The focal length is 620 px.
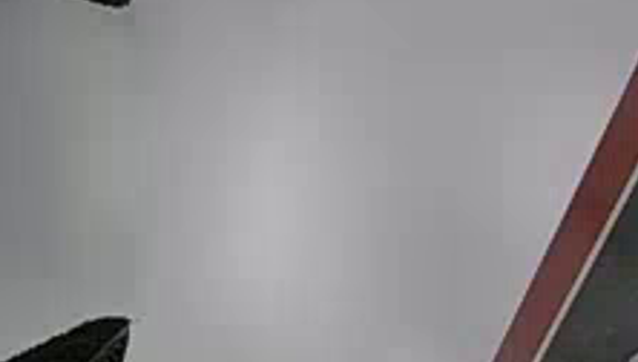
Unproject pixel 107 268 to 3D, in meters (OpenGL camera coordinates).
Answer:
(-0.086, -0.036, -0.267)

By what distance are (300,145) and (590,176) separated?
249.2 centimetres

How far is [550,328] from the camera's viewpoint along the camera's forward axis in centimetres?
315.4

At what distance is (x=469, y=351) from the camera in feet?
1.80

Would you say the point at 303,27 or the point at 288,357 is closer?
the point at 303,27

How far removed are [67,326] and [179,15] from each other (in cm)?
14.0

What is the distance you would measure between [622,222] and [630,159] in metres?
0.52

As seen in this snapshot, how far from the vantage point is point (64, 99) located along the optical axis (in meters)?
0.22

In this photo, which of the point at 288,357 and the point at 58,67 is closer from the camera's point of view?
the point at 58,67

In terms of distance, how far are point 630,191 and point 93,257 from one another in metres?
3.07

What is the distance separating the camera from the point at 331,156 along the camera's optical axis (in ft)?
1.01

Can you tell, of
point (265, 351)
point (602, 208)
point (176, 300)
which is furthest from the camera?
point (602, 208)

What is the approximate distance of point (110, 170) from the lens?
0.796ft

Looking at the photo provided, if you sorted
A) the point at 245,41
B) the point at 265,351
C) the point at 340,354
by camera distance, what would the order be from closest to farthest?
the point at 245,41 → the point at 265,351 → the point at 340,354

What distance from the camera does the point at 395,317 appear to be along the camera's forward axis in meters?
0.43

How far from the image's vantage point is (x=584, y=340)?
366.9 centimetres

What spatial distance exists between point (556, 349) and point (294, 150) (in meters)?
3.52

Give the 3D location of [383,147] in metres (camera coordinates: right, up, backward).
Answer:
(0.035, 0.018, -0.328)

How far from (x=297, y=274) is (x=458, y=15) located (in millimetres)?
161

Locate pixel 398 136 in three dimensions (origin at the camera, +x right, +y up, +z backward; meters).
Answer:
(0.043, 0.024, -0.329)

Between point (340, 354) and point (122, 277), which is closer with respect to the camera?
point (122, 277)

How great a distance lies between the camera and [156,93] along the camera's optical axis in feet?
0.77

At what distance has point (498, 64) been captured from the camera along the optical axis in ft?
1.14
